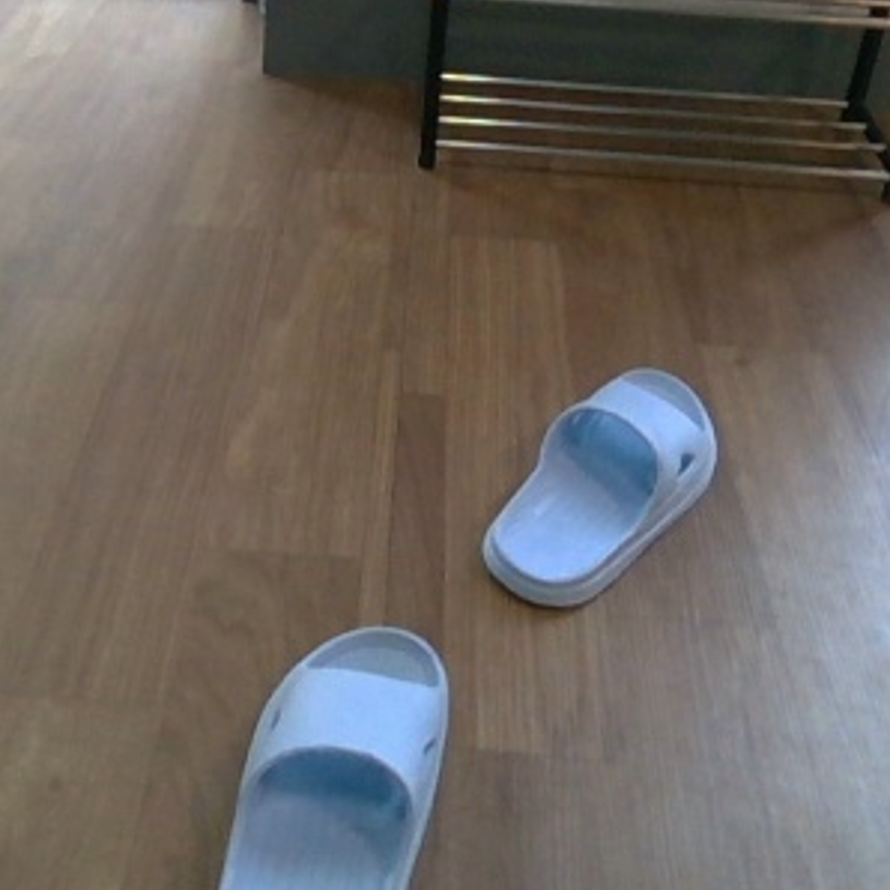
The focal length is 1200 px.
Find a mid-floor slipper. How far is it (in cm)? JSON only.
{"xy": [347, 742], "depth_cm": 59.1}
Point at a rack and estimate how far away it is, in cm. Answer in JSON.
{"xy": [494, 114], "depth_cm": 136.3}
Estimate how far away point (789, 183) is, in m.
1.217
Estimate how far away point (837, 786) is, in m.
0.648
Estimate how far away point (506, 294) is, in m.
1.038
